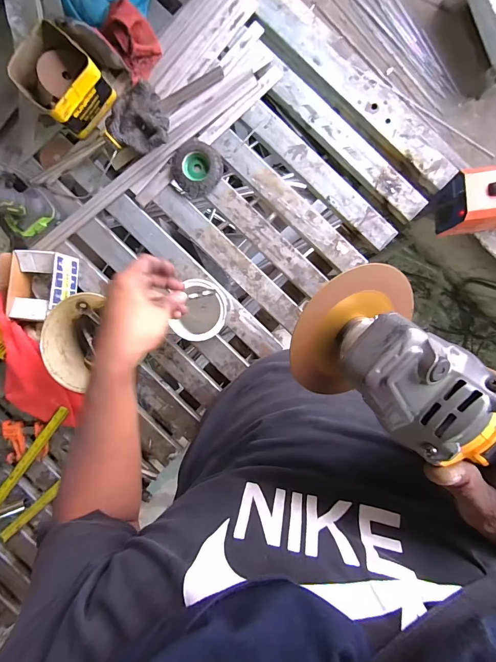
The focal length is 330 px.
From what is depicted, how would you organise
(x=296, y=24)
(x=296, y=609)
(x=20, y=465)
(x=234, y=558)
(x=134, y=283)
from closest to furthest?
(x=296, y=609) < (x=234, y=558) < (x=134, y=283) < (x=296, y=24) < (x=20, y=465)

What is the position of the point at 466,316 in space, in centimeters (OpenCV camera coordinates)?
(93.0, -6.2, 142.3)

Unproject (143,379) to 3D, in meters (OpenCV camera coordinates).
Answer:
(-0.215, 0.100, 0.687)

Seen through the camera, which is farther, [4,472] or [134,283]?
[4,472]

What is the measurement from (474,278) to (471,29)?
80.2 centimetres

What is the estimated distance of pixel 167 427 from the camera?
2.332 feet

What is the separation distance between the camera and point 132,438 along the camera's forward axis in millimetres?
425

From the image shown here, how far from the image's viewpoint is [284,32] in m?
0.612

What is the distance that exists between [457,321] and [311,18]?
1236mm

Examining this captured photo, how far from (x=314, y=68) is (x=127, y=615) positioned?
80.7 centimetres

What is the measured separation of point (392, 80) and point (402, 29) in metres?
0.192

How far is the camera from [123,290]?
40.5 centimetres

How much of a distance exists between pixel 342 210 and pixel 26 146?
2.042 feet

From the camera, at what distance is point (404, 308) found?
244 millimetres

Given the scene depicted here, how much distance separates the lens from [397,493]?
285 mm

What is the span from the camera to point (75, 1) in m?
0.590

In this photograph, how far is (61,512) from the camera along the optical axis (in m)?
0.371

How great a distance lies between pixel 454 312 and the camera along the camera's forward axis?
1.434 m

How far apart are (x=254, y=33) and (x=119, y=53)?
248mm

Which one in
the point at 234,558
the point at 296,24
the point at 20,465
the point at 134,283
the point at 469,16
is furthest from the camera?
the point at 469,16

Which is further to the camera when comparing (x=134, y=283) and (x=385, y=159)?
(x=385, y=159)

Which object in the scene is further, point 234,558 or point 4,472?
point 4,472

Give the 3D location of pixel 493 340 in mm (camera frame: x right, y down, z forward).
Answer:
(1033, 42, 1406)
